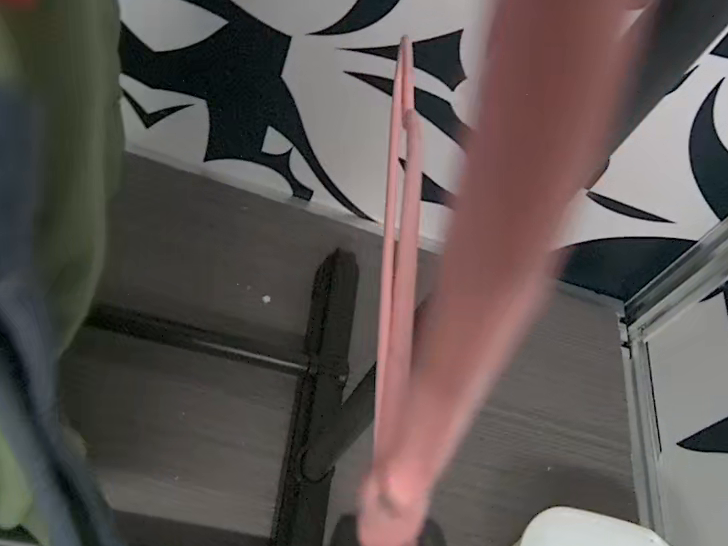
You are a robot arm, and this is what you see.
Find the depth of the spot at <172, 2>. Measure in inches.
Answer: Depth: 21.9 inches.
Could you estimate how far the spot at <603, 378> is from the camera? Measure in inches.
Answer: That's 28.2 inches.
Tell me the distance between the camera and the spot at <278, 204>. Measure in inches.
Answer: 27.5 inches.
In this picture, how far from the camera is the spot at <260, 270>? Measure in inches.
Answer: It's roughly 26.0 inches from the lens.
